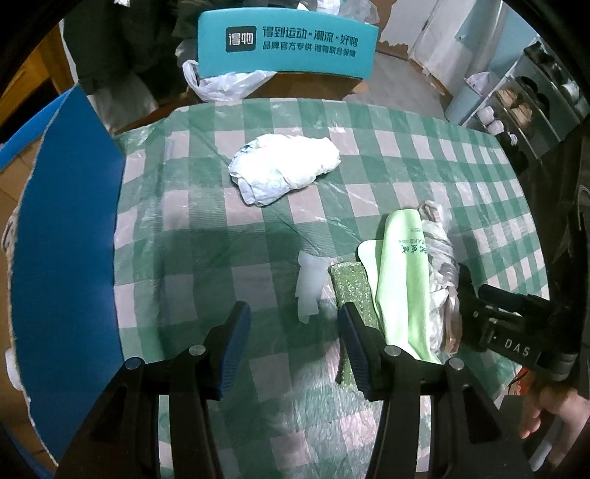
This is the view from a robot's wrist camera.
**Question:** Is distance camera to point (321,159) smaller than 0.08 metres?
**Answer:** no

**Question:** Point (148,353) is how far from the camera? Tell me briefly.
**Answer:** Around 0.13 metres.

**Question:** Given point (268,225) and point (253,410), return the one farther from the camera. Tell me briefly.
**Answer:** Point (268,225) is further away.

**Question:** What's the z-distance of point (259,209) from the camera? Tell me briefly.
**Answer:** The camera is 0.18 metres from point (259,209).

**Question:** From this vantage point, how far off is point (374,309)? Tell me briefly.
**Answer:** Roughly 0.17 metres.

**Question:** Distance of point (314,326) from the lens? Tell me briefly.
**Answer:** Its depth is about 0.17 metres.

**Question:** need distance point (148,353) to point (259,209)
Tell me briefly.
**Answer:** Straight line: 0.15 metres.

